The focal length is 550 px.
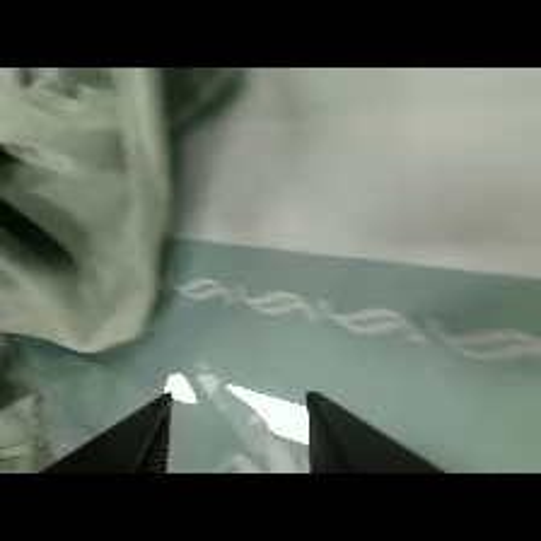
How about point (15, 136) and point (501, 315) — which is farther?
point (15, 136)

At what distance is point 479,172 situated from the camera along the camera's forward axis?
0.459ft

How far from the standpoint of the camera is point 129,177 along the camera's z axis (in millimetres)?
231

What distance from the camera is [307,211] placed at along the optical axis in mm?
178

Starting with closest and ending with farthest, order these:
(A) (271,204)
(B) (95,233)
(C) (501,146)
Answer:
1. (C) (501,146)
2. (A) (271,204)
3. (B) (95,233)

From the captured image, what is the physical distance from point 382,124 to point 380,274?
0.044 m

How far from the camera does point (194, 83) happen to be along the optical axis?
0.193 metres

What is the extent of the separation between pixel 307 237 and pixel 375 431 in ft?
0.212

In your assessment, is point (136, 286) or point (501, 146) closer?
point (501, 146)

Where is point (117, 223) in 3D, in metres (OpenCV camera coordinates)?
(-0.052, -0.034, 0.246)

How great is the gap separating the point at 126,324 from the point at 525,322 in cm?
17.6

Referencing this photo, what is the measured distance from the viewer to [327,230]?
0.176 m

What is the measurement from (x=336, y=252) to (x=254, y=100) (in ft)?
0.183

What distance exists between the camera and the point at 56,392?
13.56 inches

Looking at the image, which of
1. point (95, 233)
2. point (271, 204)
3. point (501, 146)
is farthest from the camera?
point (95, 233)

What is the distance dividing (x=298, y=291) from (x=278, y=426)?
0.197 feet

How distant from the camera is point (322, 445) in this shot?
0.568 ft

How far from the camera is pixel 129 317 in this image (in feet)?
0.862

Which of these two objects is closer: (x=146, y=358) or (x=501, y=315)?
(x=501, y=315)

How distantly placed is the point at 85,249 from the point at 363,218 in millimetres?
151

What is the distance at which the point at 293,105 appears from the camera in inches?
6.64

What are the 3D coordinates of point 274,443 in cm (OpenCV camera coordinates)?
(1.6, 5.8, 22.4)

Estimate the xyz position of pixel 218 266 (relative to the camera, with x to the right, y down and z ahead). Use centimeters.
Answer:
(-0.6, -1.3, 21.4)
